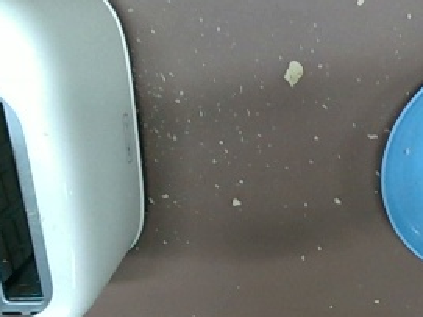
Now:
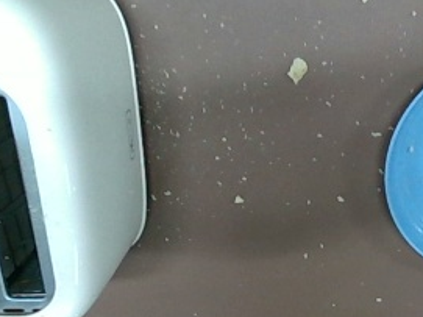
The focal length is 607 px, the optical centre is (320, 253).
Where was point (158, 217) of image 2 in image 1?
[155, 220]
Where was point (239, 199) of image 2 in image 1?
[236, 201]
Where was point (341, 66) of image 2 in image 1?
[336, 69]
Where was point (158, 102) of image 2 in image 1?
[155, 105]
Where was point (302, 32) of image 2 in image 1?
[297, 35]
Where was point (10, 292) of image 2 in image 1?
[7, 296]
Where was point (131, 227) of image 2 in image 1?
[129, 230]
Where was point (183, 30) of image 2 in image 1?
[179, 34]
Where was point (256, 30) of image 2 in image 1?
[252, 33]
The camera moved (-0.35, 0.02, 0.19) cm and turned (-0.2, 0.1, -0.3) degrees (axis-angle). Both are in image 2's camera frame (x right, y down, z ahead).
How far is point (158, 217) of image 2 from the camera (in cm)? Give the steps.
Match in image 1: (155, 220)
Lens distortion: small
With the camera's turn undone = (155, 220) rotated by (0.2, -0.1, 0.3) degrees = (154, 217)
Shift in x = 154 - 158 = -4 px, too small to triangulate
Depth ≈ 53.5 cm
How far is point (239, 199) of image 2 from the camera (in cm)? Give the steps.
Match in image 1: (236, 201)
Lens distortion: small
With the camera's turn undone = (236, 201) rotated by (0.2, -0.1, 0.3) degrees = (235, 198)
Shift in x = 235 - 239 = -4 px, too small to triangulate
Depth ≈ 53.0 cm
